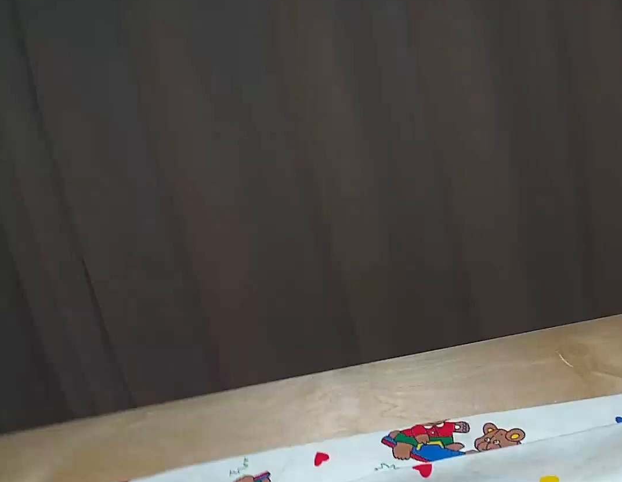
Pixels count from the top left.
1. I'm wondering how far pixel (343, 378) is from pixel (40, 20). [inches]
Roughly 37.7 inches.
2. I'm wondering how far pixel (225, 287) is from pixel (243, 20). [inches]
Roughly 17.7 inches.
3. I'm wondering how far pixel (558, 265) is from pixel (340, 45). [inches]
Roughly 20.2 inches.
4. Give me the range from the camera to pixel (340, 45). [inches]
Roughly 37.8 inches.
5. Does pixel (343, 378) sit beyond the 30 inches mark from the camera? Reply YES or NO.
NO.
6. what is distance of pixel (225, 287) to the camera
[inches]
Roughly 42.0 inches.
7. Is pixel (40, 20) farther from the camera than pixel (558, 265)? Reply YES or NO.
YES.
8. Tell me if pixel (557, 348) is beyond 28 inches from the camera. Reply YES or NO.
NO.
